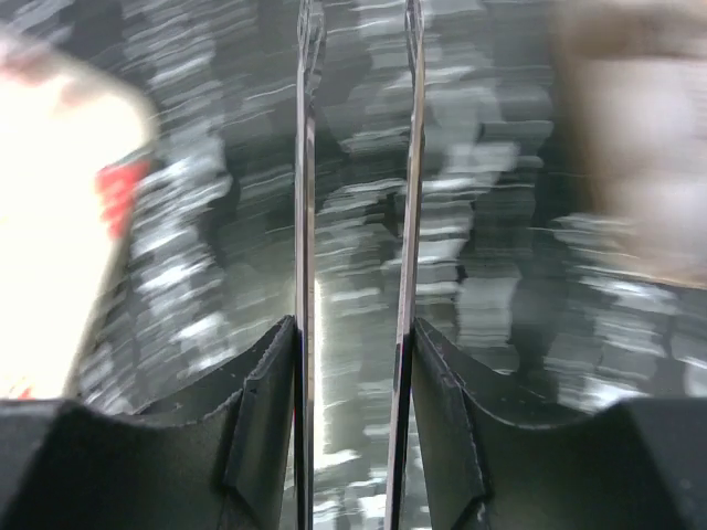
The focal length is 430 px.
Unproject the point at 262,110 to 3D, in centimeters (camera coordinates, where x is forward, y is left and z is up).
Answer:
(32.8, 7.3, 12.1)

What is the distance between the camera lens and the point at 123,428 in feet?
0.135

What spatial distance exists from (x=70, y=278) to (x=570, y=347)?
414 mm

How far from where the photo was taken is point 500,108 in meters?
0.286

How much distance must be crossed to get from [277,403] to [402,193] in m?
0.224

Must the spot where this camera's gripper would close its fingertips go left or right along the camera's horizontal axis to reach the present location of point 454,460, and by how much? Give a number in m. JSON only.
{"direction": "right", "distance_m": 0.020}

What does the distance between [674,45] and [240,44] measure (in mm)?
290

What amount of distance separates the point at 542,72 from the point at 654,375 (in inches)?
8.28

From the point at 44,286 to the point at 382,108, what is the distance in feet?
1.123

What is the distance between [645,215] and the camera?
270mm

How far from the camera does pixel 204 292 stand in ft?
1.166

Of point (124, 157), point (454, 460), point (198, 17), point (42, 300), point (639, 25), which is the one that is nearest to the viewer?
point (454, 460)

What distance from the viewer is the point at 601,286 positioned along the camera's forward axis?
0.282 metres

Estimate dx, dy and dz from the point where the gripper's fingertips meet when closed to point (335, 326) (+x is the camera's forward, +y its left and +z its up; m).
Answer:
(0.181, 0.015, -0.024)

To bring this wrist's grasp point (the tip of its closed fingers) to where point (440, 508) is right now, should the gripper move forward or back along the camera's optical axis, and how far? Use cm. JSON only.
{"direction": "back", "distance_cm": 5.3}

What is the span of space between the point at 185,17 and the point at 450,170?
0.241m

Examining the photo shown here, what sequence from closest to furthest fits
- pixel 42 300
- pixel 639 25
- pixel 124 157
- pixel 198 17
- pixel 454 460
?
pixel 454 460, pixel 639 25, pixel 198 17, pixel 124 157, pixel 42 300

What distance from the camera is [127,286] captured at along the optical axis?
37.3 centimetres

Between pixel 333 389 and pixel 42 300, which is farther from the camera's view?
pixel 42 300

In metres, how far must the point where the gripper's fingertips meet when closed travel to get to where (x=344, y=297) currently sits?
0.177

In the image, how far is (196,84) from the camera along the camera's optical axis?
13.36 inches

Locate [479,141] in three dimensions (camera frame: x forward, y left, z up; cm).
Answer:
(29.1, -8.2, 8.6)

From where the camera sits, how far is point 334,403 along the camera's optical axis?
33.6 cm

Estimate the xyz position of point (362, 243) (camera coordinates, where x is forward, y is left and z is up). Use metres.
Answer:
(0.318, -0.004, 0.019)

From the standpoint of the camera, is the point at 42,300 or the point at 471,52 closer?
the point at 471,52

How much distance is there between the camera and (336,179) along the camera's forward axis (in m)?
0.319
